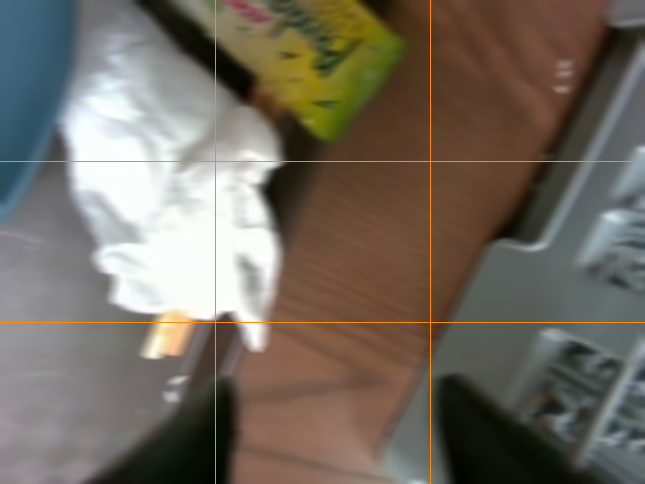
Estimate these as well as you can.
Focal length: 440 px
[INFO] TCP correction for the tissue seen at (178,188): left by 56 millimeters / up by 21 millimeters
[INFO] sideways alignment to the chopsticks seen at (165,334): left by 72 millimeters
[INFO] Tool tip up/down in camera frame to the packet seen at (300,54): up
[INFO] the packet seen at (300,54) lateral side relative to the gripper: left
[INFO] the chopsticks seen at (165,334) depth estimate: 186 millimeters
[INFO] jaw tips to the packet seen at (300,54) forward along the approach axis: 113 millimeters
